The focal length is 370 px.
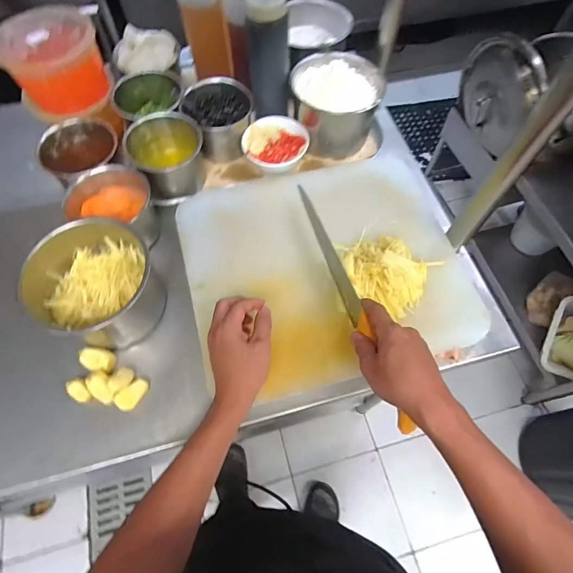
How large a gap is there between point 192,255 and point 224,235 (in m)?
0.057

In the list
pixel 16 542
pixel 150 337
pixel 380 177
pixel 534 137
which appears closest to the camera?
pixel 534 137

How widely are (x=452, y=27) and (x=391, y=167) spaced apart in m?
1.972

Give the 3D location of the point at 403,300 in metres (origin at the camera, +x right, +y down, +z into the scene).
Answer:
(0.160, 0.020, 0.506)

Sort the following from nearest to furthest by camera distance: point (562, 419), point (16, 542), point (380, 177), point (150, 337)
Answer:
1. point (150, 337)
2. point (380, 177)
3. point (562, 419)
4. point (16, 542)

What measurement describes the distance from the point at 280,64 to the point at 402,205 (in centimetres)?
30.1

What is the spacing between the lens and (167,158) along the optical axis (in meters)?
0.635

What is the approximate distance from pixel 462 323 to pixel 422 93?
1869mm

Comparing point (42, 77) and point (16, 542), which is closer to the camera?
point (42, 77)

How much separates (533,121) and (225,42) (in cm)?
51.6

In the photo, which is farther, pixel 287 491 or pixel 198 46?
pixel 287 491

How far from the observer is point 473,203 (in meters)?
0.505

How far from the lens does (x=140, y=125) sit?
0.583 meters

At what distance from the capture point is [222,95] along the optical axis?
65.0 cm

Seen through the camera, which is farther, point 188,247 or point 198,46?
point 198,46

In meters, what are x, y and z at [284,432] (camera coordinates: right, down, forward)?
(-0.006, 0.487, 1.235)

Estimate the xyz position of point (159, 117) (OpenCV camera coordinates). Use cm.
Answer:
(-20.0, -26.7, 58.3)

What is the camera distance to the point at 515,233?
53.58 inches

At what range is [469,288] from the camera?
51.2 cm

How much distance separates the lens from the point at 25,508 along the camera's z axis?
112.4 centimetres

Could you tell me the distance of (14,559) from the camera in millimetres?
1110

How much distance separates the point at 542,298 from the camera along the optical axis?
121.4cm

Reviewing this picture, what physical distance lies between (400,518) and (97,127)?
4.284ft
